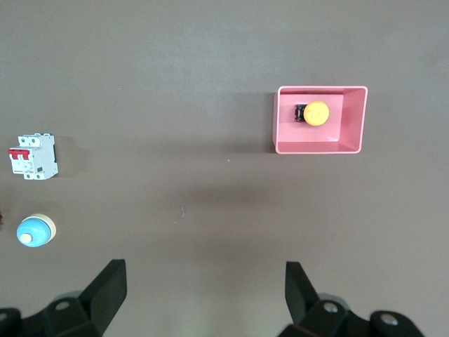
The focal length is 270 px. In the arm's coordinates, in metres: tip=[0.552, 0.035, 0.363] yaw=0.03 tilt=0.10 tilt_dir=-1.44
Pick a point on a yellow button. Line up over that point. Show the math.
Yellow button: pixel (317, 110)
Spot straight below the gripper: (216, 158)
Error right in the image ≈ 0.160 m
Error up in the image ≈ 0.090 m
Image right, in the arm's axes = (cos(yaw), sin(yaw)) = (cos(0.03), sin(0.03)) = (1.000, 0.030)
Image up, in the arm's axes = (-sin(yaw), cos(yaw)) = (-0.030, 1.000)
Move = error right · image right + error up · image up = 0.160 · (1.000, 0.030) + 0.090 · (-0.030, 1.000) = (0.157, 0.095) m
New position = tip + move = (0.552, 0.035) + (0.157, 0.095) = (0.709, 0.130) m
Length of the move = √(0.157² + 0.095²) = 0.184 m
Lined up to begin with (within 0.02 m)? 0.184 ≥ 0.02, so no
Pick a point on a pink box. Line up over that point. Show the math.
Pink box: pixel (339, 136)
Spot straight below the gripper: (216, 158)
Error right in the image ≈ 0.235 m
Error up in the image ≈ 0.041 m
Image right, in the arm's axes = (cos(yaw), sin(yaw)) = (cos(0.03), sin(0.03)) = (1.000, 0.030)
Image up, in the arm's axes = (-sin(yaw), cos(yaw)) = (-0.030, 1.000)
Move = error right · image right + error up · image up = 0.235 · (1.000, 0.030) + 0.041 · (-0.030, 1.000) = (0.234, 0.048) m
New position = tip + move = (0.552, 0.035) + (0.234, 0.048) = (0.786, 0.083) m
Length of the move = √(0.234² + 0.048²) = 0.239 m
Lined up to begin with (within 0.02 m)? 0.239 ≥ 0.02, so no
